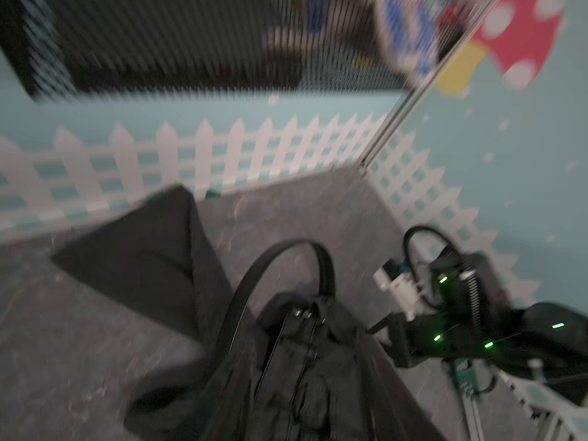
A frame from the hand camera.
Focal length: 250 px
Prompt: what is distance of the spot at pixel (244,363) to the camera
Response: 8.2 centimetres

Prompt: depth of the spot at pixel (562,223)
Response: 45.2 centimetres

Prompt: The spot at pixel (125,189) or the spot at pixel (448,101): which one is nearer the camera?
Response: the spot at pixel (125,189)

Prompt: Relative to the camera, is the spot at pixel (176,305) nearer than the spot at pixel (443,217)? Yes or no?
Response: yes

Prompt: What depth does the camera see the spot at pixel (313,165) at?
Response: 68.0 centimetres

